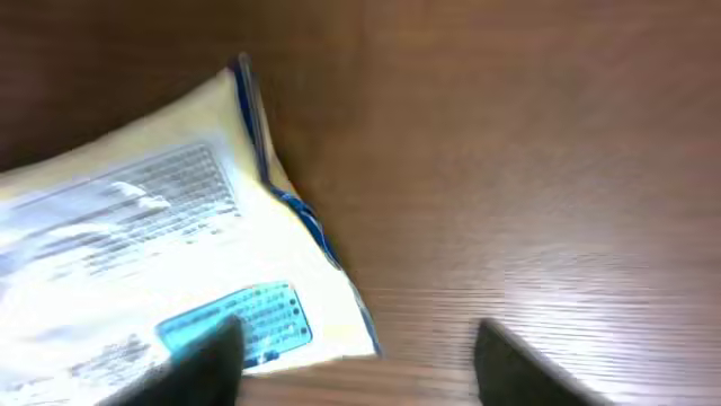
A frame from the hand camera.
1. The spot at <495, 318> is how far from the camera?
0.16m from the camera.
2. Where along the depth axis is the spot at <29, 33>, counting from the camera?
I'd estimate 0.14m.
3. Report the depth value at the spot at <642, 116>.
Roughly 0.14m from the viewpoint.
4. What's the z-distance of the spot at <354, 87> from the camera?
0.14m.
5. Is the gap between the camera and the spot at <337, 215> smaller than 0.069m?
nope
